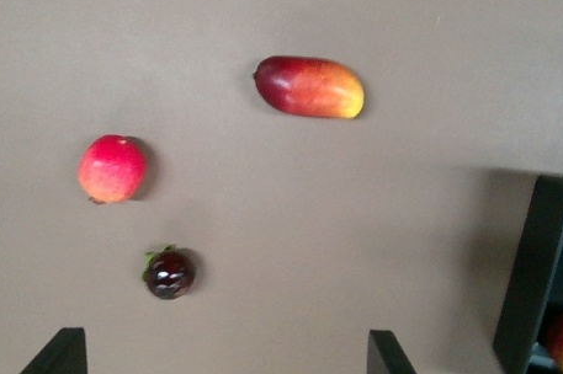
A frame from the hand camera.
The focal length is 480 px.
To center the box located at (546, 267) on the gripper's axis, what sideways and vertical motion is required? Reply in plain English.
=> The in-plane displacement from the gripper axis to the box located at (546, 267) amounts to 29.0cm right and 5.4cm down.
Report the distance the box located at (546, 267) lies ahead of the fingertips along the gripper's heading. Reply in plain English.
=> The approach-axis offset between the TCP and the box located at (546, 267) is 29.1cm.
